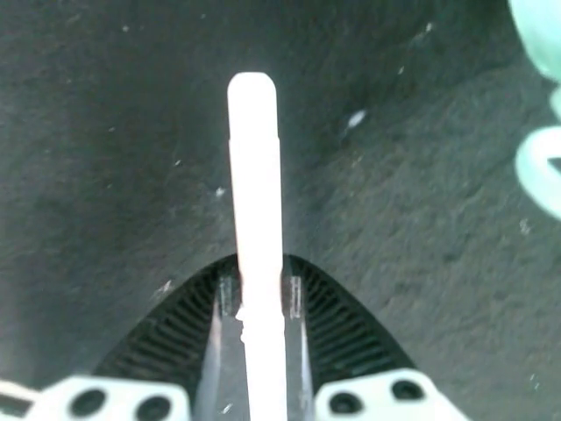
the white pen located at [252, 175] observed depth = 118 millimeters
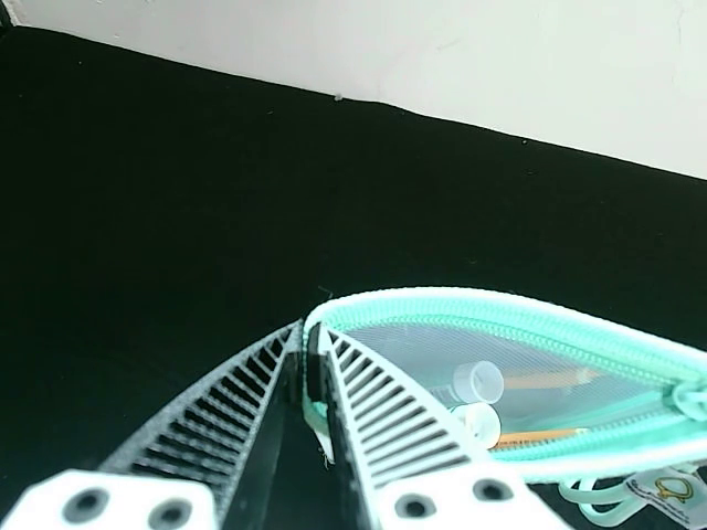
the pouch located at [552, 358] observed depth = 173 millimeters
